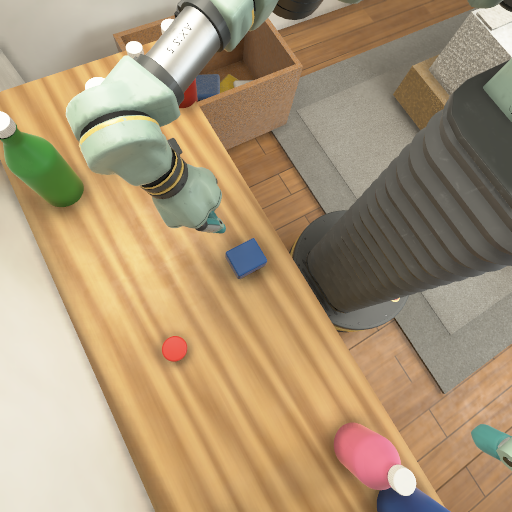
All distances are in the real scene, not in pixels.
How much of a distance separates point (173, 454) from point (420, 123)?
2.072 m

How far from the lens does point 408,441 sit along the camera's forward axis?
147.8cm

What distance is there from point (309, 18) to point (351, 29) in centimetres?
29.2

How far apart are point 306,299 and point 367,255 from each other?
325mm

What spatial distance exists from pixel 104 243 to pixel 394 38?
243.3 centimetres

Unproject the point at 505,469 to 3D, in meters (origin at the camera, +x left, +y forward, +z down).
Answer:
(-1.155, 1.489, 0.988)

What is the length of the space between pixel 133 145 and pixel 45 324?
382mm

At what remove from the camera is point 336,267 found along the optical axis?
1.149 meters

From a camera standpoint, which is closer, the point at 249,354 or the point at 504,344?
the point at 249,354

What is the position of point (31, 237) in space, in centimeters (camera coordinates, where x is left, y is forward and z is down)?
(45.4, 65.1, -3.7)

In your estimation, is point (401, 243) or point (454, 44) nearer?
point (401, 243)

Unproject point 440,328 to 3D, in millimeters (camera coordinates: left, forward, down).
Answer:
(-930, 1622, 365)

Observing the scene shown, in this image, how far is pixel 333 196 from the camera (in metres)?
1.767

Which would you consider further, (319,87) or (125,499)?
(319,87)

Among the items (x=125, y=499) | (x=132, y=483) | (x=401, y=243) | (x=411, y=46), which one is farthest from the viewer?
(x=411, y=46)

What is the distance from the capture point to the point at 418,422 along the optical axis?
1506 millimetres

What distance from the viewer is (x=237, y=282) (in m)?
0.685

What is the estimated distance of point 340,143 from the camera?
73.28 inches

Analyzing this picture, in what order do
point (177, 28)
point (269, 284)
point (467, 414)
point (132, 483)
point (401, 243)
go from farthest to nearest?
point (467, 414) > point (401, 243) > point (269, 284) > point (132, 483) > point (177, 28)

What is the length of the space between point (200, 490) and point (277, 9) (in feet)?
2.443

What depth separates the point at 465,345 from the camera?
1.611 metres

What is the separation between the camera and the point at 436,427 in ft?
4.949

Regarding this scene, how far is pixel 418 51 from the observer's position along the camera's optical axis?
2.138 m
